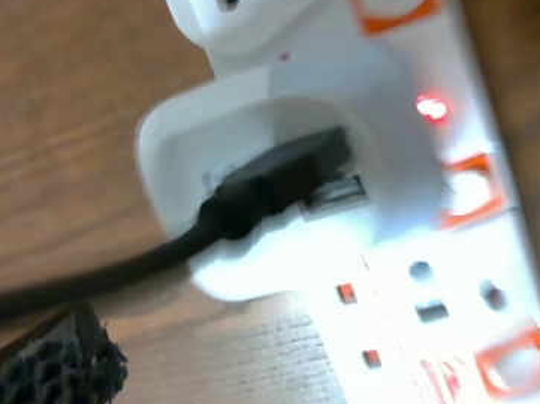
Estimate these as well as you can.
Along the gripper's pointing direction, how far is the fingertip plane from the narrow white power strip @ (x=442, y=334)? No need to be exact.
4 cm
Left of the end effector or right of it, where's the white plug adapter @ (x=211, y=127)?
left
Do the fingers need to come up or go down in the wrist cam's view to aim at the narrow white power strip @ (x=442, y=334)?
down
